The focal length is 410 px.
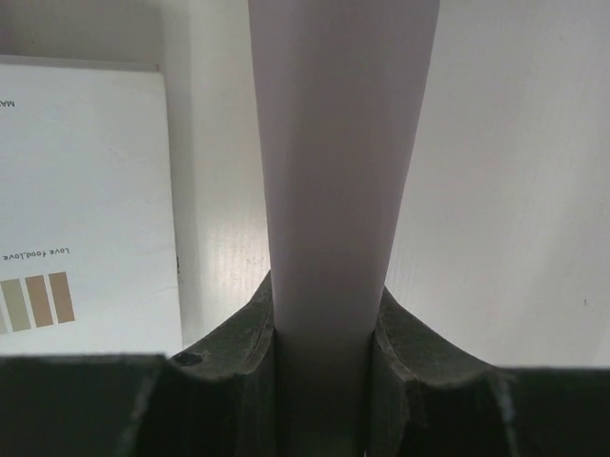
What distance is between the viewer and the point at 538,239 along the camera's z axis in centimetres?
28.0

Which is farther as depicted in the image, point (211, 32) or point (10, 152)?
point (211, 32)

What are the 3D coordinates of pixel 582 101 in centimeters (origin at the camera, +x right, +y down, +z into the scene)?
(17.2, -7.9, 24.2)

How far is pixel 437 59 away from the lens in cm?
23.5

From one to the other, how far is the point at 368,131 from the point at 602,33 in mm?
240

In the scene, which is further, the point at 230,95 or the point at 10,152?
the point at 230,95

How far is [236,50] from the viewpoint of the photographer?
0.776ft

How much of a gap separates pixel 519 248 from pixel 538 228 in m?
0.019

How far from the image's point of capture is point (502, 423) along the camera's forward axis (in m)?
0.034

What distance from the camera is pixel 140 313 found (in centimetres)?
24.9

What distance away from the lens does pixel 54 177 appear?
0.204m

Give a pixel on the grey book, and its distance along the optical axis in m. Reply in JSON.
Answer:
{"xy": [341, 143], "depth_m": 0.078}

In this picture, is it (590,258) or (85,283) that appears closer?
(85,283)

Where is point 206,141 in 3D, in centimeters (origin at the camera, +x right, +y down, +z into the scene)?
(-6.0, -5.4, 25.7)

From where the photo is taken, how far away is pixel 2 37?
0.236 m

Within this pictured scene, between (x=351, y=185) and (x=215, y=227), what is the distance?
209 mm

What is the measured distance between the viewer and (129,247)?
231mm

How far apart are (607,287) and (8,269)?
15.22 inches
